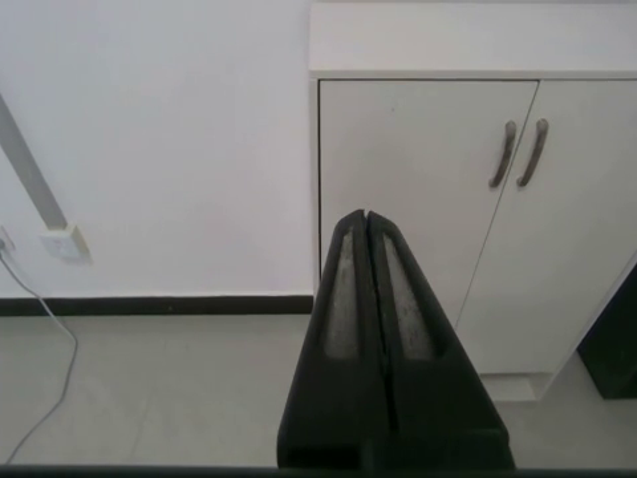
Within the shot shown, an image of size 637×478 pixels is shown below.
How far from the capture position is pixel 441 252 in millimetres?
593

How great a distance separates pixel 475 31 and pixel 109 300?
94.7 cm

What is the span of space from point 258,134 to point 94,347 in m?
0.65

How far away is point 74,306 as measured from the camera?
3.437 feet

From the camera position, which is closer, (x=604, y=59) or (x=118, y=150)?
(x=604, y=59)

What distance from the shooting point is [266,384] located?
95.0 centimetres

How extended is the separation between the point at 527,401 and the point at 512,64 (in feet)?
2.51

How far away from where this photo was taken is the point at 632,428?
34.76 inches

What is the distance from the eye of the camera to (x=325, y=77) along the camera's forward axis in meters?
0.42

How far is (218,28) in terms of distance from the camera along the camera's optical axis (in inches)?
25.35

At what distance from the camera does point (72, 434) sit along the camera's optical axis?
2.875ft

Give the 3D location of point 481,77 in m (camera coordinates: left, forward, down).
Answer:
(-0.159, 0.423, -0.158)

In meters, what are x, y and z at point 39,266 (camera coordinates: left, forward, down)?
(0.614, 0.968, 0.060)

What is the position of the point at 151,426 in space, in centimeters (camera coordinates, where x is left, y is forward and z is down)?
(33.8, 88.4, 38.2)

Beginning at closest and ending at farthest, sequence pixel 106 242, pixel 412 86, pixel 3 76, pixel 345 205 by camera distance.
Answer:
pixel 412 86, pixel 345 205, pixel 3 76, pixel 106 242

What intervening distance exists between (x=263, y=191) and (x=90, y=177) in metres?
0.32

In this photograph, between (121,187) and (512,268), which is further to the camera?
(121,187)

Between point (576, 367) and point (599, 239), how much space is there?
521 mm

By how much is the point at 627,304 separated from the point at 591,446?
30.0cm

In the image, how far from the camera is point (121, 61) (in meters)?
0.67

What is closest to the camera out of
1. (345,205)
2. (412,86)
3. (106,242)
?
(412,86)

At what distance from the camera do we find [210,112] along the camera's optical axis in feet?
2.40

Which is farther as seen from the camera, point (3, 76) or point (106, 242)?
point (106, 242)
